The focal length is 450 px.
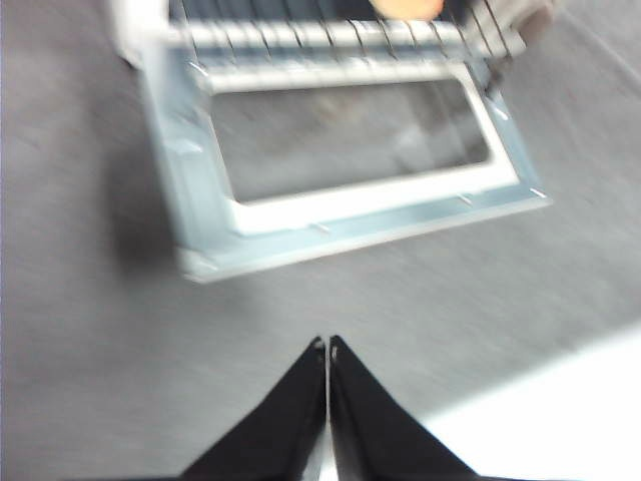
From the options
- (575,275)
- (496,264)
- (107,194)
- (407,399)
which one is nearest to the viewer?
(107,194)

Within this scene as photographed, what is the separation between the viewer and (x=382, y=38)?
372 mm

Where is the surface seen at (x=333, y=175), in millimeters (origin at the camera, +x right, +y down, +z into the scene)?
(4, -52, 362)

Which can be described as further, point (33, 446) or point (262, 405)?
point (33, 446)

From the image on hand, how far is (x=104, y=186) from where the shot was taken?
296mm

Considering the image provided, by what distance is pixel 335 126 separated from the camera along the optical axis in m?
0.380

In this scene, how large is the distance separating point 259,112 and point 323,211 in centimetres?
11.3

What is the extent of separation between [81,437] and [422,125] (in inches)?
13.73

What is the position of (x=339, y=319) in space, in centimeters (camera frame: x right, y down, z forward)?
(0.8, 5.6, 32.3)

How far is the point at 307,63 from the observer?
0.343 metres

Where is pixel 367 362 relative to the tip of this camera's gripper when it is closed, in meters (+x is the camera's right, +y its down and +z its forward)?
(0.026, 0.056, 0.197)

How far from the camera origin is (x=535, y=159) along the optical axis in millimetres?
454

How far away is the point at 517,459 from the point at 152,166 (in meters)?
0.335

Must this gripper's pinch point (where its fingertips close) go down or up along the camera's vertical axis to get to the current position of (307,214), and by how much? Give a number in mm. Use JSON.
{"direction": "up", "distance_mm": 47}

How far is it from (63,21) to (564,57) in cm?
51.2

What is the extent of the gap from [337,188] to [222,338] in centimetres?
14.4

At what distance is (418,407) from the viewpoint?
1.058 feet

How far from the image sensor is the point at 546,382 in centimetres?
36.9

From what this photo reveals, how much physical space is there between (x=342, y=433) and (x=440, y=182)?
0.281 metres

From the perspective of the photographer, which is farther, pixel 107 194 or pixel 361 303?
pixel 361 303

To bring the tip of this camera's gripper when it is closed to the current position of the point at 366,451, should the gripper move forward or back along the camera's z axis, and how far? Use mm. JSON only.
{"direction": "back", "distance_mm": 52}

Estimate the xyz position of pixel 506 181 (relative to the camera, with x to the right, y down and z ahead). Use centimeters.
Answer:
(14.4, -4.8, 36.9)

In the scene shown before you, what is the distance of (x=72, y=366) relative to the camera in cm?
25.7

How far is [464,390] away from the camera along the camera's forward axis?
0.340 metres

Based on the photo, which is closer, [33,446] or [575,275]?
[33,446]

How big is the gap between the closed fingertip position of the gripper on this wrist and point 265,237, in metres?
0.162

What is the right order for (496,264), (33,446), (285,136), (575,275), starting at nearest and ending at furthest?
(33,446) < (285,136) < (496,264) < (575,275)
